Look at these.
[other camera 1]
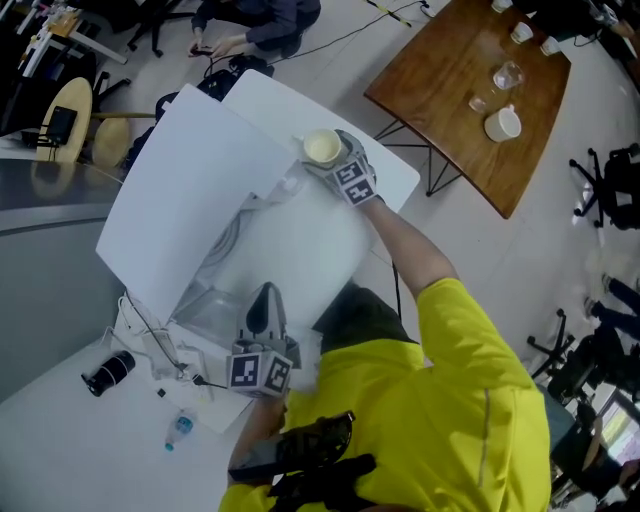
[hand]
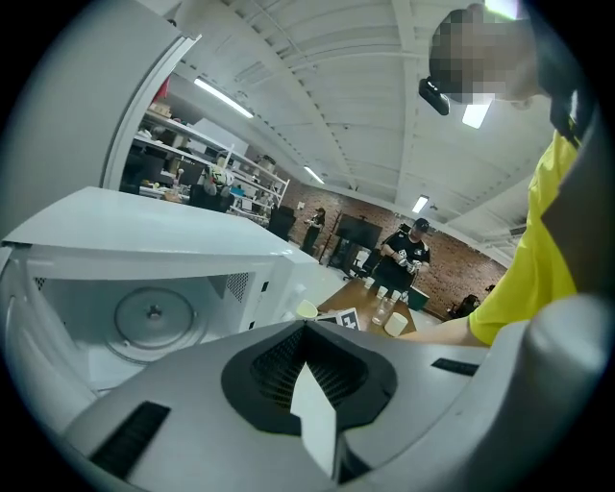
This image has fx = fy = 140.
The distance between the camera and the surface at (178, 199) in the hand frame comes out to one hundred forty-three centimetres.
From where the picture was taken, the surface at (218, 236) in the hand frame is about twenty-one centimetres away.
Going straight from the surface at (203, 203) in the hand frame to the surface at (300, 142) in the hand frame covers three hundred twenty-seven centimetres.
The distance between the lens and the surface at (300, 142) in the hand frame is three hundred forty-three centimetres.
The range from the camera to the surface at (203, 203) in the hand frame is one hundred thirty-four centimetres.
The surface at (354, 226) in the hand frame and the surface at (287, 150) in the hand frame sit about three hundred nine centimetres from each other.
